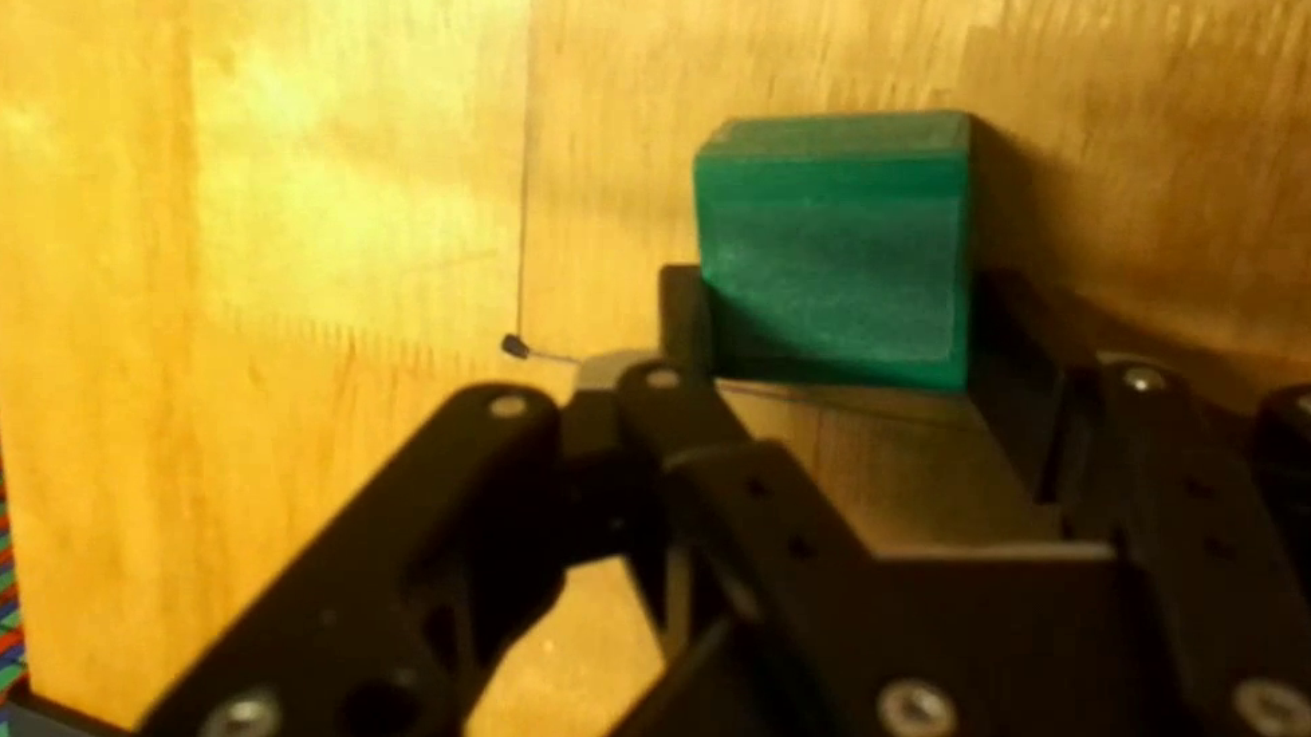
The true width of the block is 4.1 cm.
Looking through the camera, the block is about 14.9 cm away.
